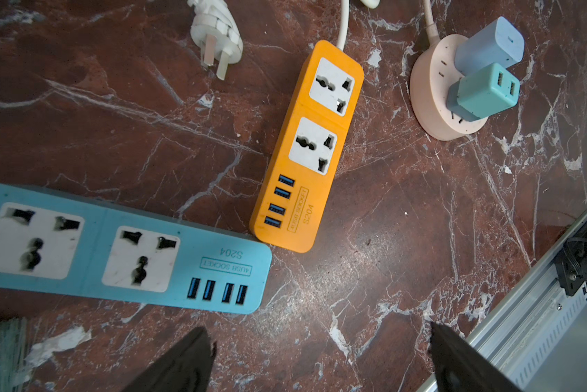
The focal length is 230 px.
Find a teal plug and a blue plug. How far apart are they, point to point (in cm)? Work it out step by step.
Teal plug: at (483, 89), depth ≈ 20.8 cm
Blue plug: at (489, 44), depth ≈ 21.7 cm
Offset across the image ≈ 4.5 cm
Depth offset = 21.7 - 20.8 = 0.9 cm
Distance = sqrt(offset across the image^2 + depth offset^2) = sqrt(4.5^2 + 0.9^2) = 4.6 cm
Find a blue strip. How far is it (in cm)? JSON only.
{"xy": [126, 248], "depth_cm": 14.0}
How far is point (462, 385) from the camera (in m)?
0.075
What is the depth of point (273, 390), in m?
0.204
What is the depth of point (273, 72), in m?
0.204
